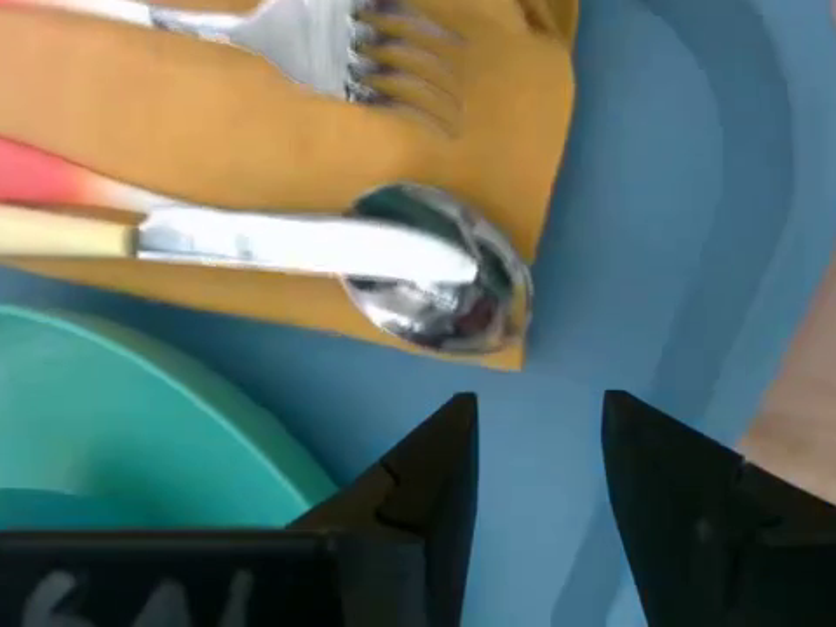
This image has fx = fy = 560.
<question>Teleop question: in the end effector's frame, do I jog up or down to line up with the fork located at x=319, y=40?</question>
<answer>In the gripper's own frame, pointing straight at the fork located at x=319, y=40 requires the gripper to move up.</answer>
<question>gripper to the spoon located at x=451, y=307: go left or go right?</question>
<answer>Easy: left.</answer>
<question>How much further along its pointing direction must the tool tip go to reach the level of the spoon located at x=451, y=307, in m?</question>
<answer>About 0.035 metres.</answer>
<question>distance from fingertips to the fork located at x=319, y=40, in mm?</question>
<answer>Estimated at 98 millimetres.</answer>
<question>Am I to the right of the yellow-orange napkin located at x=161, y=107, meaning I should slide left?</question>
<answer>Yes</answer>
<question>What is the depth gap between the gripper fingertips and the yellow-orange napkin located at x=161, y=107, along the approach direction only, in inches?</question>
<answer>That'd be 2.7 inches.</answer>
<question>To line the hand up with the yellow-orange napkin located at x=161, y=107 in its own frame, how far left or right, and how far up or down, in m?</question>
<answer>It's 0.099 metres left and 0.056 metres up in the gripper's frame.</answer>
